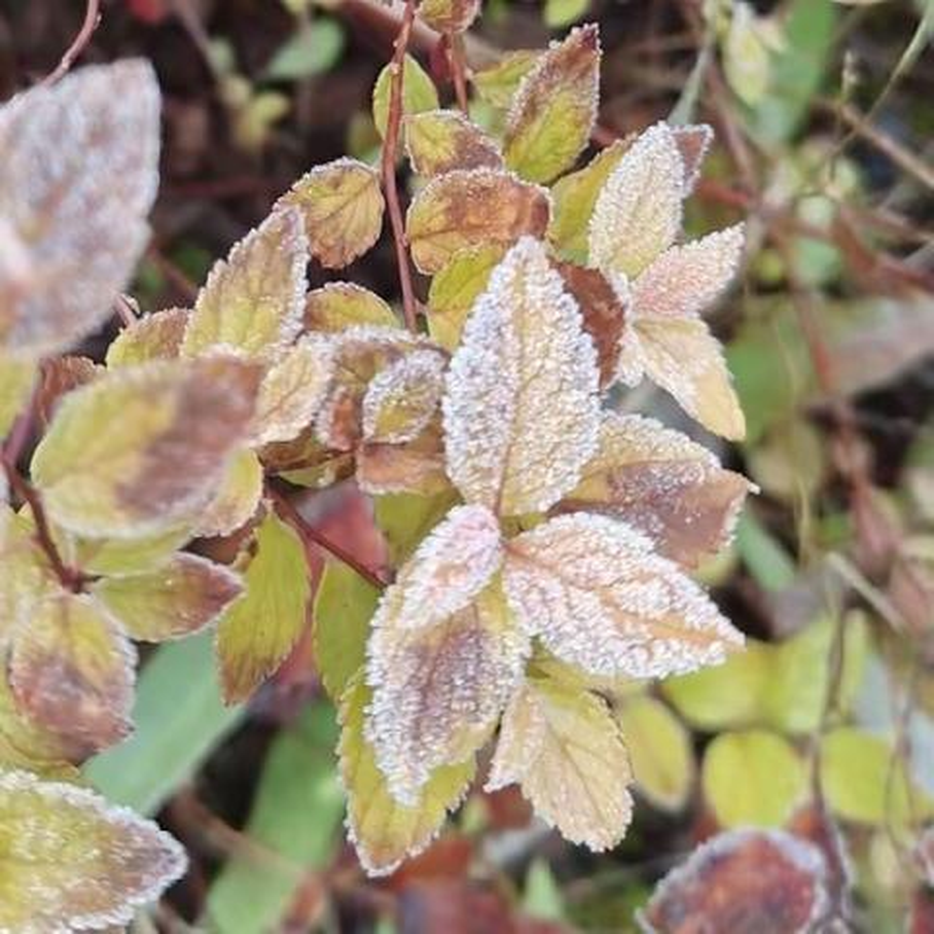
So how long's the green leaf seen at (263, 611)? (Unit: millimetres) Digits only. 22
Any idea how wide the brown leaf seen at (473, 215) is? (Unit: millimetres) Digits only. 9
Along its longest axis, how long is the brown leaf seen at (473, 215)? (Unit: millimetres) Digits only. 17
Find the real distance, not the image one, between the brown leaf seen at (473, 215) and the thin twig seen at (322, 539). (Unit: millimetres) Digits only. 43
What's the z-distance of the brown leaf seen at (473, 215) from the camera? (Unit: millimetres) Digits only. 310
